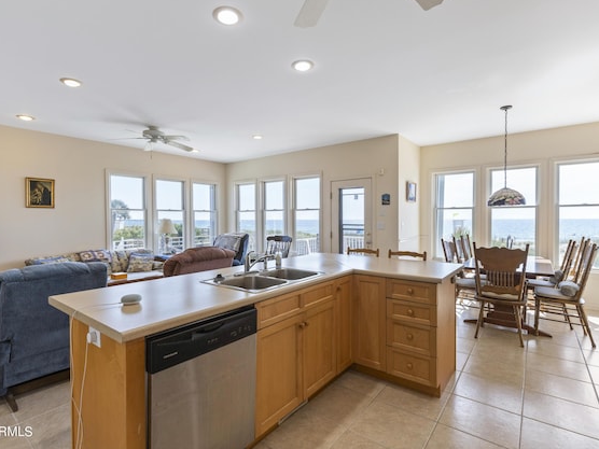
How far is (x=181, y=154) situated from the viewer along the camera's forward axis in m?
6.50

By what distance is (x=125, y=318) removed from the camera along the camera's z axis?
4.49 ft

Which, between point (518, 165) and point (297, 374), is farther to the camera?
point (518, 165)

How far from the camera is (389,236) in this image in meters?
5.32

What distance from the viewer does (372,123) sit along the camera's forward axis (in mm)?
4620

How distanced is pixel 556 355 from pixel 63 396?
449 centimetres

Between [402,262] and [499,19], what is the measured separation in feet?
6.83

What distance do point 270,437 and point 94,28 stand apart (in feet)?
10.1

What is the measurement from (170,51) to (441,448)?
343cm

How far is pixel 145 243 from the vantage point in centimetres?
598

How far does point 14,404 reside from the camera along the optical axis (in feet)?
7.14

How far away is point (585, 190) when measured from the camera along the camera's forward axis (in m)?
4.95

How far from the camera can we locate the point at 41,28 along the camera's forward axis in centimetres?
215

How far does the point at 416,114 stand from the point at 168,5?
10.9ft

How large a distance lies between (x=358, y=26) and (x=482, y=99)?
2262mm

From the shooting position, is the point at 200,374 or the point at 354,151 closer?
the point at 200,374

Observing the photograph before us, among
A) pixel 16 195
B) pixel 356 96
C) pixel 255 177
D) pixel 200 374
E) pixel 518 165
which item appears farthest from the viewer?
pixel 255 177

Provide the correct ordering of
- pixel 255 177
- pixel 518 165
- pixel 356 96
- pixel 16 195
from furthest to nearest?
pixel 255 177 > pixel 518 165 > pixel 16 195 > pixel 356 96

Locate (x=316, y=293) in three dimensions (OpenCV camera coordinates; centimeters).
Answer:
(12, 51, 234)

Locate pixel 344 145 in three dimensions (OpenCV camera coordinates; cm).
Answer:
(80, -145, 581)

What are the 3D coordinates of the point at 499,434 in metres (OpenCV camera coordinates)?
(1.28, 1.35, 2.10)

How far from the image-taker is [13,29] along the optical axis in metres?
2.14

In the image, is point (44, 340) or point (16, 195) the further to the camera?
point (16, 195)
